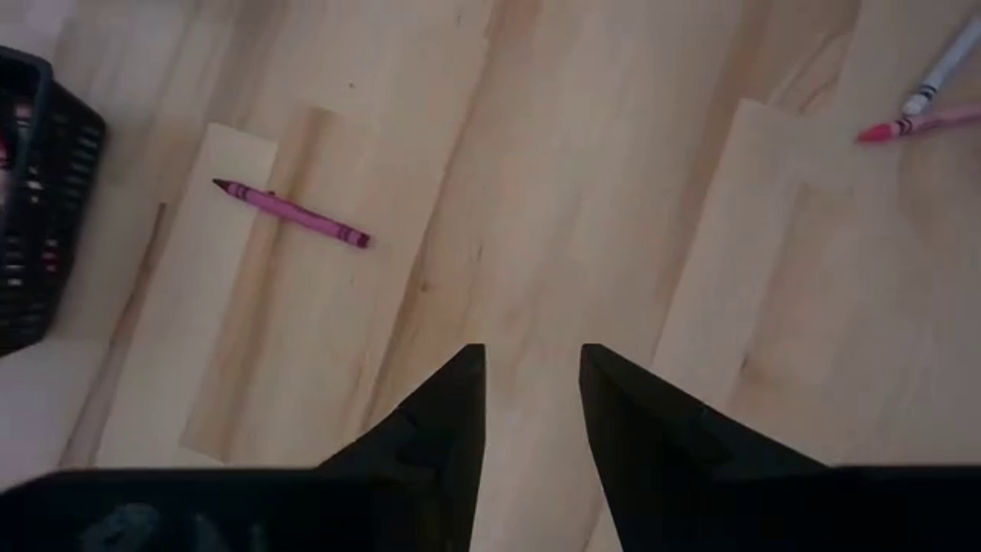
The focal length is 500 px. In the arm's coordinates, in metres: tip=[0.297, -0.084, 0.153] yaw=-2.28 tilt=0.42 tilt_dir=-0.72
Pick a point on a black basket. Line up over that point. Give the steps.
Black basket: pixel (55, 138)
Spot straight below the gripper: (512, 337)
Offset right in the image ≈ -0.221 m
Offset up in the image ≈ 0.096 m
Image right, in the arm's axes = (cos(yaw), sin(yaw)) = (cos(-2.28), sin(-2.28)) = (-0.651, -0.759)
Image up, in the arm's axes = (-sin(yaw), cos(yaw)) = (0.759, -0.651)
Move = offset right · image right + offset up · image up = -0.221 · (-0.651, -0.759) + 0.096 · (0.759, -0.651) = (0.217, 0.105) m
New position = tip + move = (0.297, -0.084) + (0.217, 0.105) = (0.514, 0.021) m
Length of the move = √(0.217² + 0.105²) = 0.241 m
Lined up already (within 0.02 m)? 0.241 ≥ 0.02, so no
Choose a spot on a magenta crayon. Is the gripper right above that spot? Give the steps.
Magenta crayon: pixel (256, 198)
Spot straight below the gripper: (512, 337)
Offset right in the image ≈ -0.139 m
Offset up in the image ≈ 0.076 m
Image right, in the arm's axes = (cos(yaw), sin(yaw)) = (cos(-2.28), sin(-2.28)) = (-0.651, -0.759)
Image up, in the arm's axes = (-sin(yaw), cos(yaw)) = (0.759, -0.651)
Move = offset right · image right + offset up · image up = -0.139 · (-0.651, -0.759) + 0.076 · (0.759, -0.651) = (0.148, 0.056) m
New position = tip + move = (0.297, -0.084) + (0.148, 0.056) = (0.445, -0.028) m
Length of the move = √(0.148² + 0.056²) = 0.158 m
Lined up (within 0.02 m)? 0.158 ≥ 0.02, so no
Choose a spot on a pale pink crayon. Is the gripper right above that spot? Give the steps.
Pale pink crayon: pixel (952, 117)
Spot straight below the gripper: (512, 337)
Offset right in the image ≈ 0.237 m
Offset up in the image ≈ 0.118 m
Image right, in the arm's axes = (cos(yaw), sin(yaw)) = (cos(-2.28), sin(-2.28)) = (-0.651, -0.759)
Image up, in the arm's axes = (-sin(yaw), cos(yaw)) = (0.759, -0.651)
Move = offset right · image right + offset up · image up = 0.237 · (-0.651, -0.759) + 0.118 · (0.759, -0.651) = (-0.065, -0.257) m
New position = tip + move = (0.297, -0.084) + (-0.065, -0.257) = (0.232, -0.341) m
Length of the move = √((-0.065)² + (-0.257)²) = 0.265 m
Lined up (within 0.02 m)? 0.265 ≥ 0.02, so no
